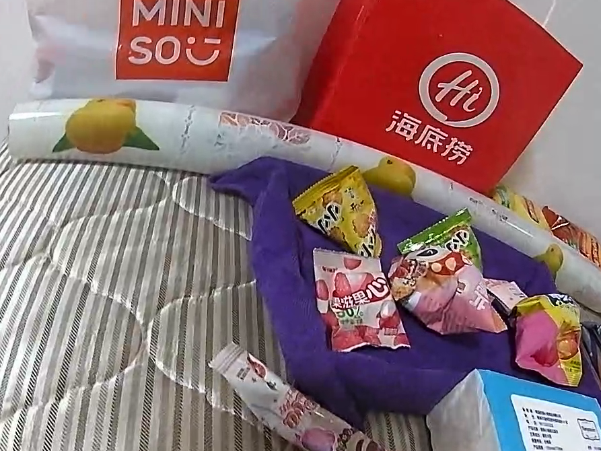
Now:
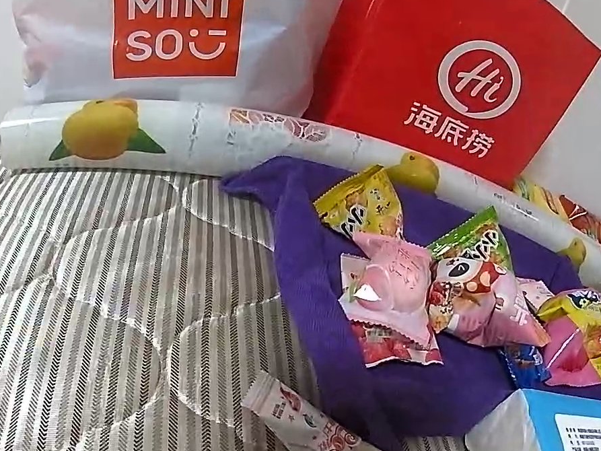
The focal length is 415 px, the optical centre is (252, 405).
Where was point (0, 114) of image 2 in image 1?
[9, 107]
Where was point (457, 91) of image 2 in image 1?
[437, 100]
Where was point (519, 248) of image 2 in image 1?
[494, 252]
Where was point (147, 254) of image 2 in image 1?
[136, 240]
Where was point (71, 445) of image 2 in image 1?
[55, 401]
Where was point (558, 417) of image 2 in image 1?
[514, 397]
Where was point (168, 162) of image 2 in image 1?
[162, 159]
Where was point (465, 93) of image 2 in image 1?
[444, 102]
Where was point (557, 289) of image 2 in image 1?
[532, 292]
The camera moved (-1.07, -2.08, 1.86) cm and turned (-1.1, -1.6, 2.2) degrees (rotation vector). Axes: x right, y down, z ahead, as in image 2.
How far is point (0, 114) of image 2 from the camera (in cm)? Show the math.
Same point in image 1: (9, 107)
Lens distortion: too large to triangulate
Depth ≈ 31.5 cm
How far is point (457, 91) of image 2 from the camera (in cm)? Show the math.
Same point in image 1: (437, 100)
Lens distortion: too large to triangulate
Depth ≈ 25.1 cm
